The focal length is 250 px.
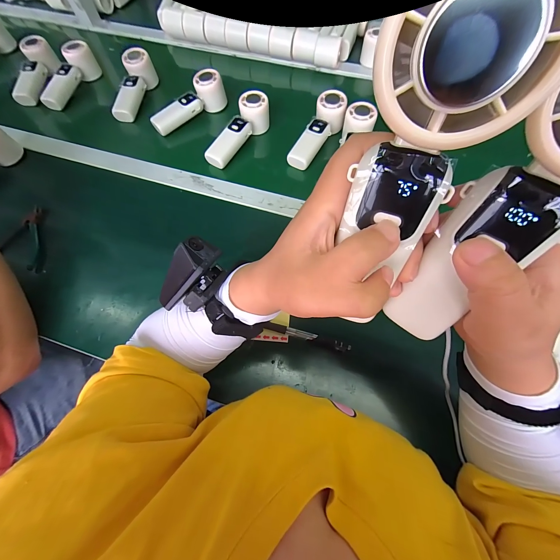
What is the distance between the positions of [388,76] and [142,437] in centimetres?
23.6

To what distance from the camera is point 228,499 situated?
0.157 meters

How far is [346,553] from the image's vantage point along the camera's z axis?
0.515ft

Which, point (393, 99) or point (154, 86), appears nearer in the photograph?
point (393, 99)

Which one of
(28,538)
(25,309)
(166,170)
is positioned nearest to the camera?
(28,538)

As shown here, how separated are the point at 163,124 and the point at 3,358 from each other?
1.505ft

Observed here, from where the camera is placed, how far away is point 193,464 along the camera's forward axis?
0.169 meters

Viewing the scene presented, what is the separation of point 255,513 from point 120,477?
3.30 inches

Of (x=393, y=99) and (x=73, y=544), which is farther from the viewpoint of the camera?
(x=73, y=544)

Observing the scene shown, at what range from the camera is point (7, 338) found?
1.003 ft

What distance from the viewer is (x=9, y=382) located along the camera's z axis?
313 mm

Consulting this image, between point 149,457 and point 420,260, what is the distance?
212mm

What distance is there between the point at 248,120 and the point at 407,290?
474 millimetres

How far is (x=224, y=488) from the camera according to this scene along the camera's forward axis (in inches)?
6.35

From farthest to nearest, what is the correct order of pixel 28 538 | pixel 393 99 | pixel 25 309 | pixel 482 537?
pixel 25 309 > pixel 482 537 > pixel 28 538 > pixel 393 99

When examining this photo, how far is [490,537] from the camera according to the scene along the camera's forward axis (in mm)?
191

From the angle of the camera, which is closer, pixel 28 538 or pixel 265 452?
pixel 28 538

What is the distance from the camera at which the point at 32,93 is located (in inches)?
21.07

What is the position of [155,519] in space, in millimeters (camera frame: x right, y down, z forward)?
(-69, 132, 138)

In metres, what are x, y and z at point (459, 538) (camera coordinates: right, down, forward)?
(0.121, 0.174, 0.169)

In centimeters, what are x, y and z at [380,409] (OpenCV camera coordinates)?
(16.1, 20.8, 40.4)

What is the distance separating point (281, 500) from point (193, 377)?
0.132m

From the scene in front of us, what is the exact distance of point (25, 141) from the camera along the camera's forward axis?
0.483 m
